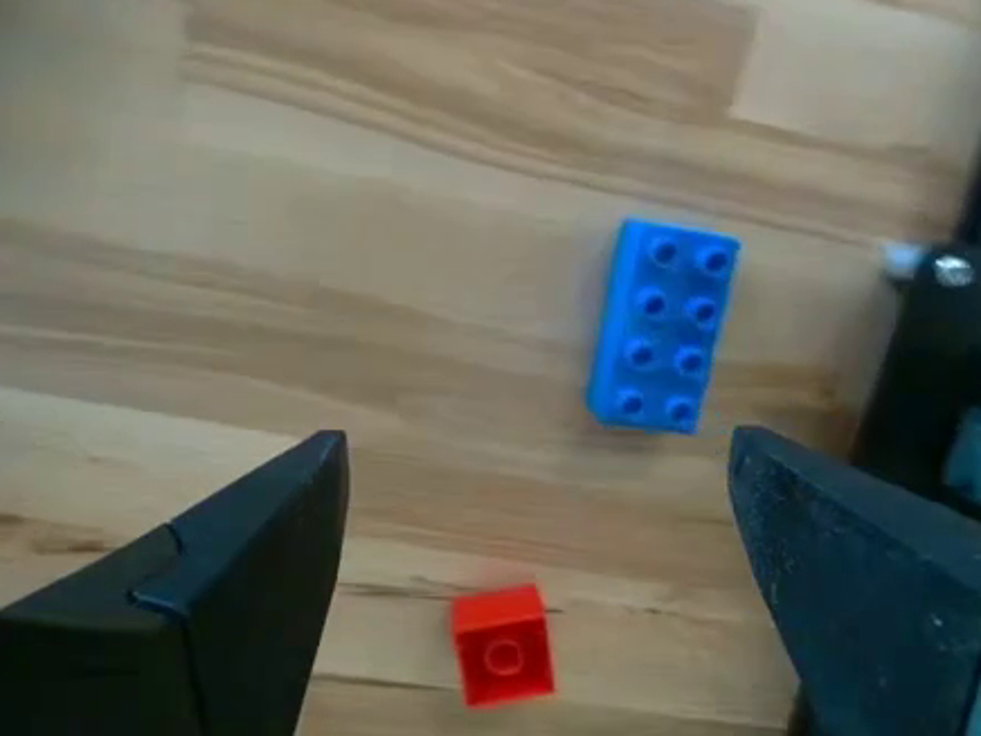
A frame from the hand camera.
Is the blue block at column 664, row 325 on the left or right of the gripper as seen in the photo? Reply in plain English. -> Measured against the claw, the blue block at column 664, row 325 lies right.
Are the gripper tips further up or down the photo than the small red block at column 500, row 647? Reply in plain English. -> In the photo, the gripper tips appear further up.
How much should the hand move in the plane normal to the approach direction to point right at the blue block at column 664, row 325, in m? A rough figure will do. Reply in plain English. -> The alignment correction needed for the blue block at column 664, row 325 in gripper coordinates is 0.05 meters to the right and 0.02 meters down.
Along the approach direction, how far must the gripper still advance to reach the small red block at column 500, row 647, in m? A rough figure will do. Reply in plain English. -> The along-axis distance from the fingertips to the small red block at column 500, row 647 works out to 0.10 meters.
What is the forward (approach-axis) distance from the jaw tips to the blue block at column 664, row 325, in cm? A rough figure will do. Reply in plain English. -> The approach-axis offset between the TCP and the blue block at column 664, row 325 is 12 centimeters.
